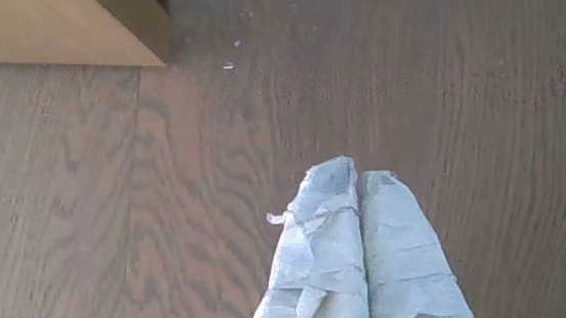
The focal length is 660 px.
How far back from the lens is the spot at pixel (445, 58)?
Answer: 595 mm.
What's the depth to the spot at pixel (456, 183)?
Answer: 584 mm.
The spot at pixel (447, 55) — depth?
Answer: 595 mm.
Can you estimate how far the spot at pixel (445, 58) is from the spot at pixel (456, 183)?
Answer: 112 mm.
